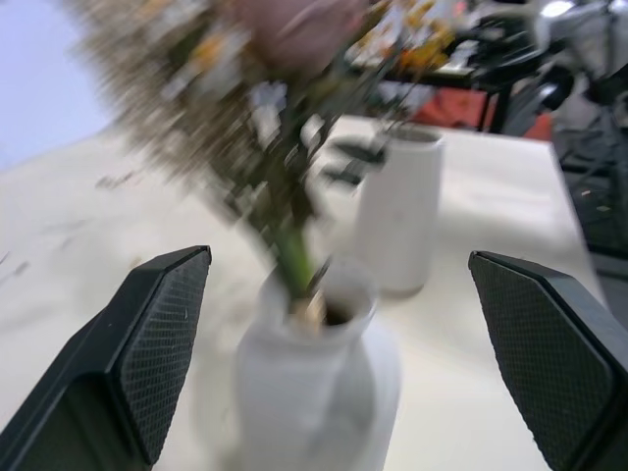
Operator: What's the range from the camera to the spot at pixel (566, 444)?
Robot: 2.6 inches.
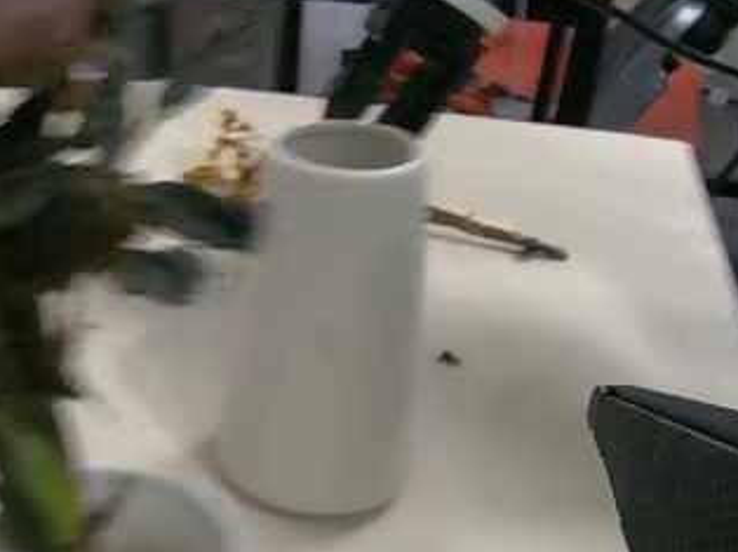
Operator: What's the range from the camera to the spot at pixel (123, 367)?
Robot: 17.6 inches.
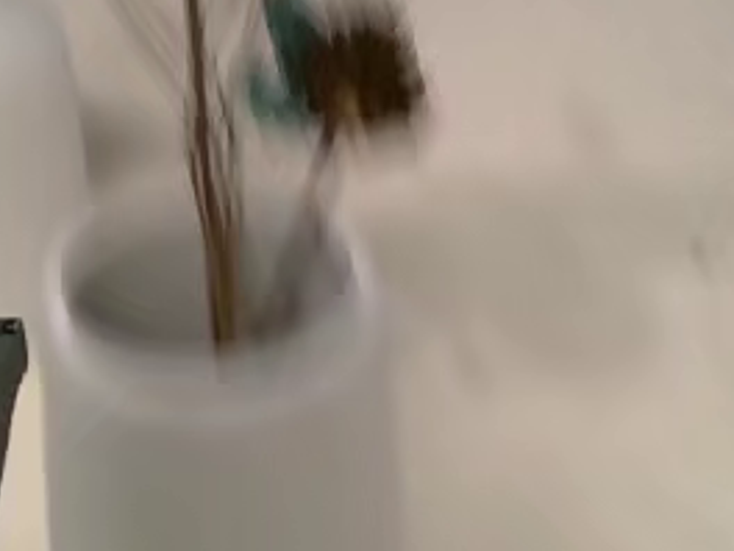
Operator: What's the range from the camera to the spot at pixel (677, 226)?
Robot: 16.0 inches.
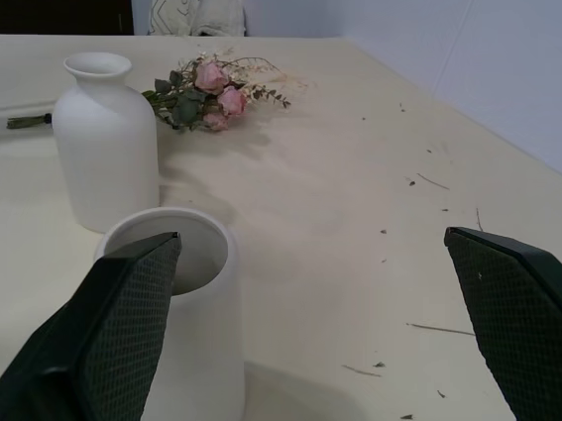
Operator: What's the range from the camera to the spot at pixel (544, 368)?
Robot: 2.6 inches.
